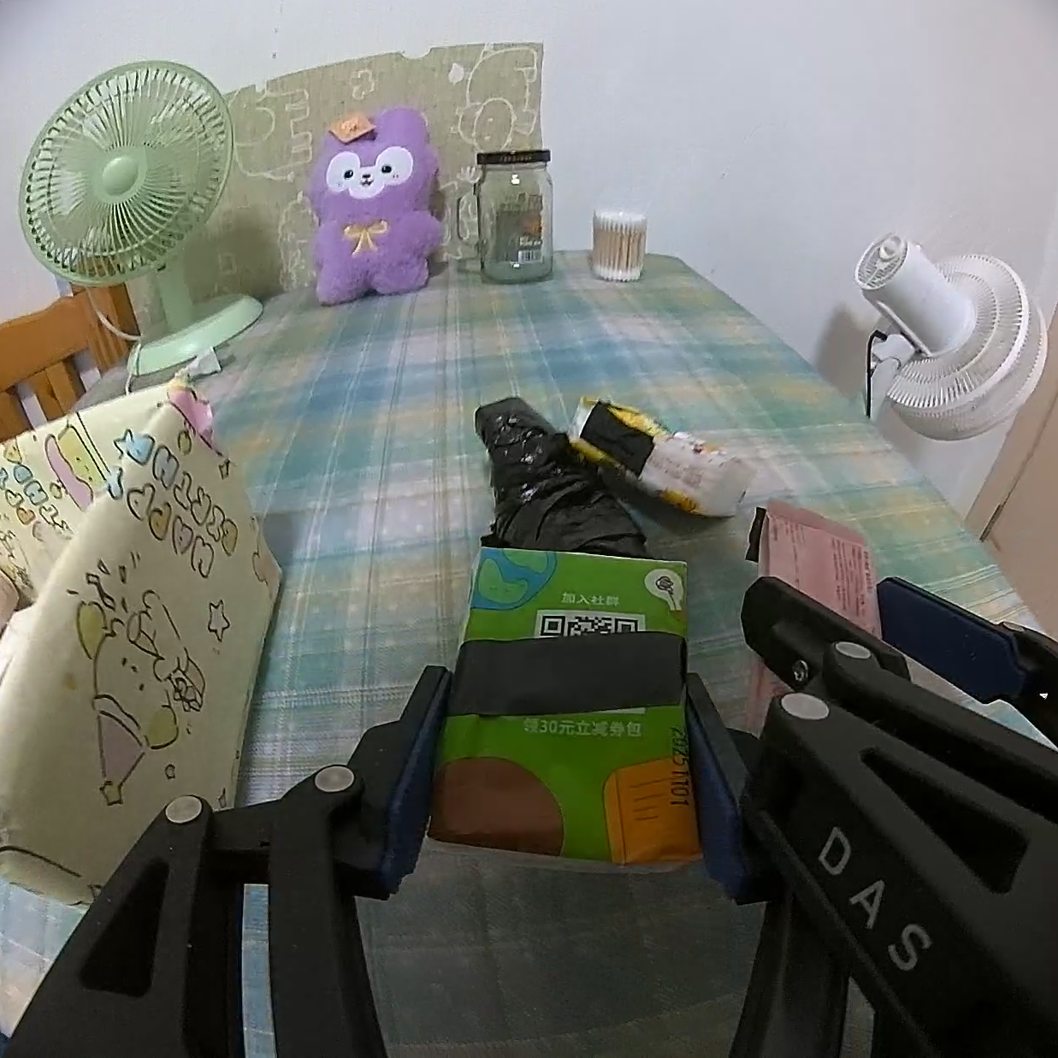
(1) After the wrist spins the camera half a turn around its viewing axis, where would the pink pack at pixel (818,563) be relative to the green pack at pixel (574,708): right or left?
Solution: left
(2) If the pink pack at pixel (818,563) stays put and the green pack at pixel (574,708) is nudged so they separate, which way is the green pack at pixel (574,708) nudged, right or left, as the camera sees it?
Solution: left
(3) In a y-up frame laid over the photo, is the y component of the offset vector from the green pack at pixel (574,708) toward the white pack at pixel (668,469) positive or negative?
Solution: positive
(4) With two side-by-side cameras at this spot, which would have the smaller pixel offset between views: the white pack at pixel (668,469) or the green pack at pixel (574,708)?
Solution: the white pack
